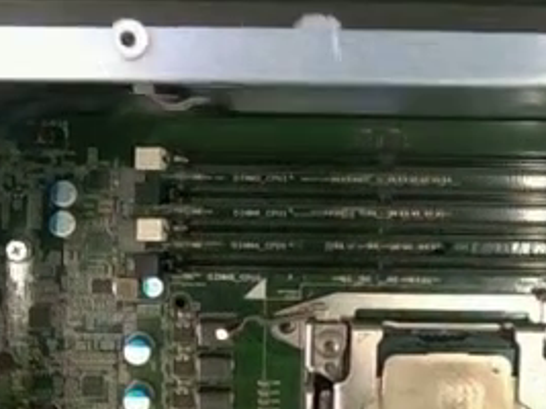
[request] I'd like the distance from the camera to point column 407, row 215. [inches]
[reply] 9.8 inches
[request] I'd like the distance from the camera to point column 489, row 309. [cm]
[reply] 25.2 centimeters
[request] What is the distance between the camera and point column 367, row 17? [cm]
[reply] 9.9 centimeters
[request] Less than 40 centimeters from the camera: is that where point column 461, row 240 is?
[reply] yes
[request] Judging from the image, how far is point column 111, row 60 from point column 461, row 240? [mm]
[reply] 174 millimeters
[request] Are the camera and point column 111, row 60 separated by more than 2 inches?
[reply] yes
